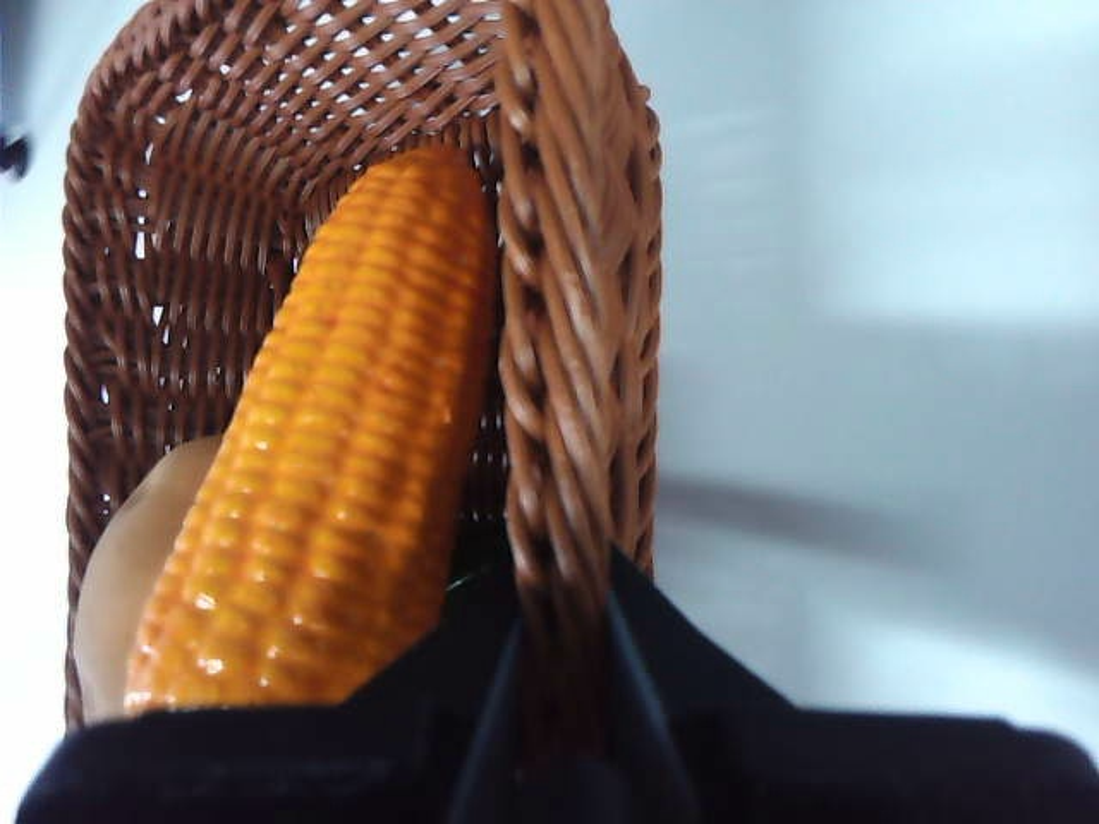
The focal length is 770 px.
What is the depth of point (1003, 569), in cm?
17.1
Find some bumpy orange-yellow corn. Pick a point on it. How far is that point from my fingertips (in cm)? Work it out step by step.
Where the fingertips would meet: pixel (569, 595), depth ≈ 12.3 cm
Bumpy orange-yellow corn: pixel (303, 575), depth ≈ 12.8 cm
Forward = object depth - fingertip depth = 12.8 - 12.3 = 0.5 cm
Right of the fingertips ≈ -4.4 cm
Down from the fingertips ≈ -0.2 cm
Straight-line distance = √(forward² + right² + down²) = √(0.5² + (-4.4)² + (-0.2)²) = 4.4 cm
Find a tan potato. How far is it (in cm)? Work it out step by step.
Location: (131, 553)
Edges: (82, 699), (173, 451)
Size in pixels = √((173 - 82)² + (699 - 451)²) = 264 px
Real size ≈ 5.4 cm
Depth = focal length × real size / size in pixels = 770 × 5.4 / 264 = 15.8 cm
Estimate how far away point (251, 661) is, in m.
0.121
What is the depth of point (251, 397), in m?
0.149
